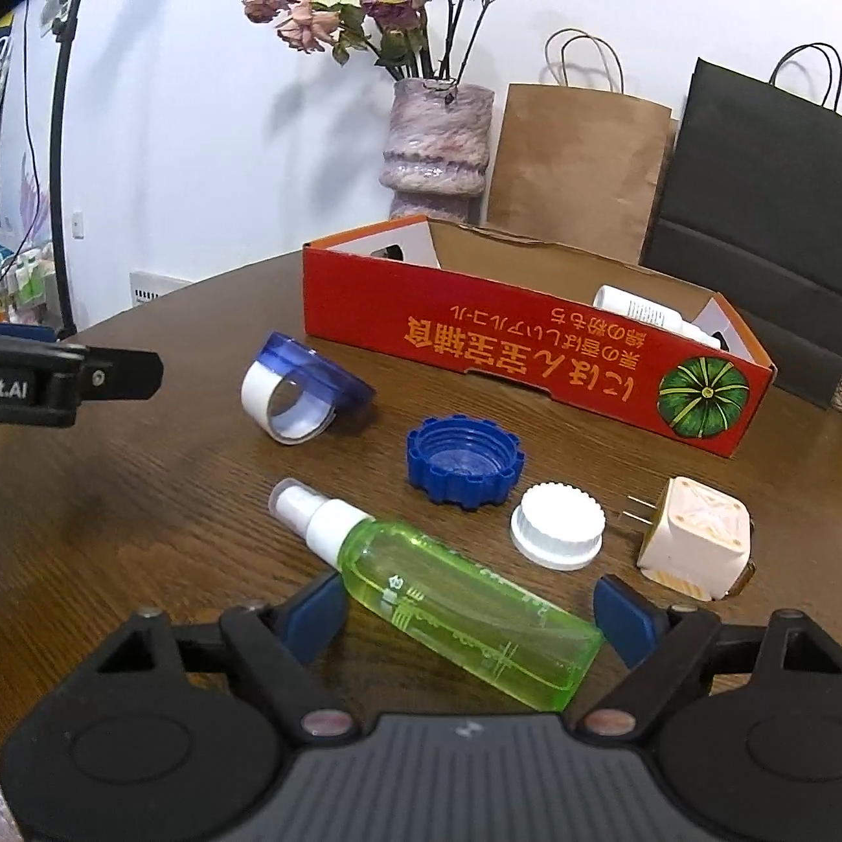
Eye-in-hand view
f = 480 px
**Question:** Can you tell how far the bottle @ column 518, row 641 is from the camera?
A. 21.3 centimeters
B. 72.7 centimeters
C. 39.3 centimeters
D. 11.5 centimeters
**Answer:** D.

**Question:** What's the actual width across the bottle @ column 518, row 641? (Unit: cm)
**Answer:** 2.6 centimeters.

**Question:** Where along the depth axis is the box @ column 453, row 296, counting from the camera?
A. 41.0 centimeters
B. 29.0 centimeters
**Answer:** B.

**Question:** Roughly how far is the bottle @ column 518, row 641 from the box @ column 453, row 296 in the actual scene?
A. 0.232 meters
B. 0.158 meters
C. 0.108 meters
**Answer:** A.

